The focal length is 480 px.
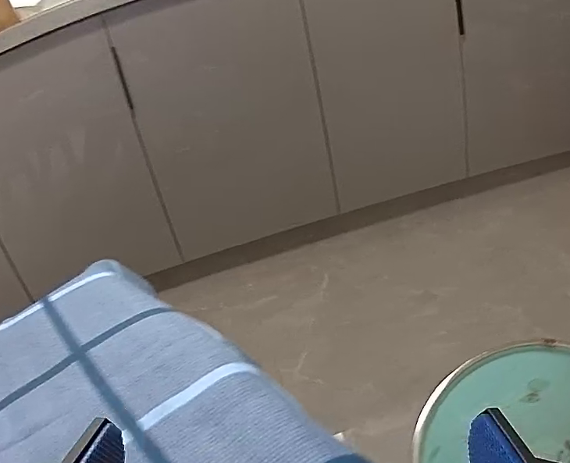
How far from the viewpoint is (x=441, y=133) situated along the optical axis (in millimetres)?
1237

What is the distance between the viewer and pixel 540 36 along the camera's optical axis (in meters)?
1.16

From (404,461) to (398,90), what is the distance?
856mm

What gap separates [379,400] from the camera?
0.84 meters

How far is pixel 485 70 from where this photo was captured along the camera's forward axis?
1178 millimetres

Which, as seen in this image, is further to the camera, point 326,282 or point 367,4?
point 326,282

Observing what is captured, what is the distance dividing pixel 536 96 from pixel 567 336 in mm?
752

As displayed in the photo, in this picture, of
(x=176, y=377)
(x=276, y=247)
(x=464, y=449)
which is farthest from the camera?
(x=276, y=247)

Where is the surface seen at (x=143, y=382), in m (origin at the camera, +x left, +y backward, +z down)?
(0.097, -0.306, 0.100)

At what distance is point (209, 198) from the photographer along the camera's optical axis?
115.7 centimetres

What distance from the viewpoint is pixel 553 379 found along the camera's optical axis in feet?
1.24

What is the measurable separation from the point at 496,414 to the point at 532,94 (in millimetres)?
1404

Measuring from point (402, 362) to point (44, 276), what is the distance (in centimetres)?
88.3

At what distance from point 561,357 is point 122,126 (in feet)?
3.13

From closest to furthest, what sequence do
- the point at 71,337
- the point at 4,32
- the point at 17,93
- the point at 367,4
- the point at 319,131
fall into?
the point at 71,337
the point at 4,32
the point at 17,93
the point at 367,4
the point at 319,131

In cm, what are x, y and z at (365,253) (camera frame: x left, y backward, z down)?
(-20.8, -123.3, 5.5)

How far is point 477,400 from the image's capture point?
1.249 ft

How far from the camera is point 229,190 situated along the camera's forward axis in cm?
116.1

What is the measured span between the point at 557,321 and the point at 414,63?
69.4 centimetres

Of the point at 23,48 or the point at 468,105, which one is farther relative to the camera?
the point at 468,105

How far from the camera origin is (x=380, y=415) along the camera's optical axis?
0.81 metres

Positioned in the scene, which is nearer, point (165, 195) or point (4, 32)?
point (4, 32)

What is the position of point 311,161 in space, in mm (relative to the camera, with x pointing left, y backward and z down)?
(-66, -1182, -174)
